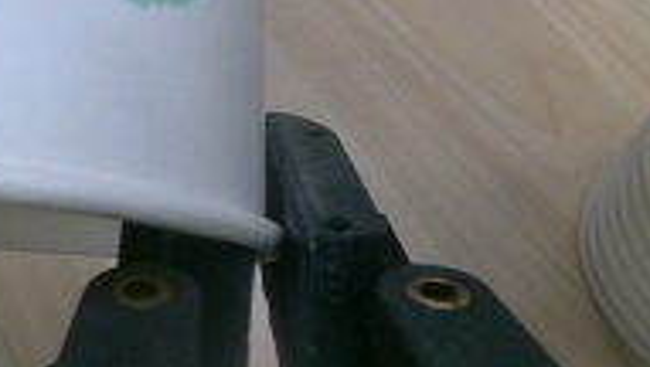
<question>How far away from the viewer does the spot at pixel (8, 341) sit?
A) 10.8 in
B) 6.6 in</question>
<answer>B</answer>
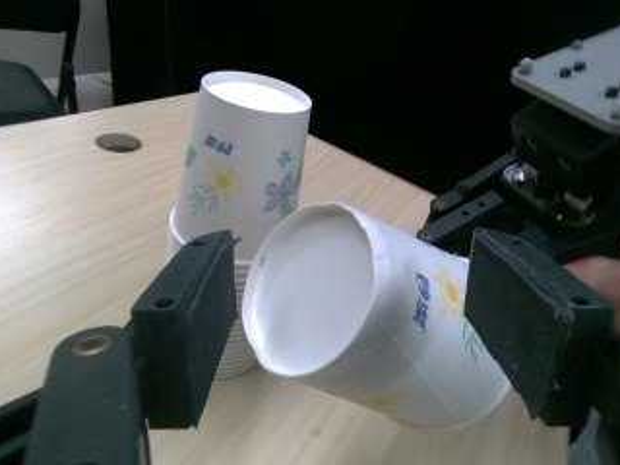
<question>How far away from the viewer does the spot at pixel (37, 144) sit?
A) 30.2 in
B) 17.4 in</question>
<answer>B</answer>
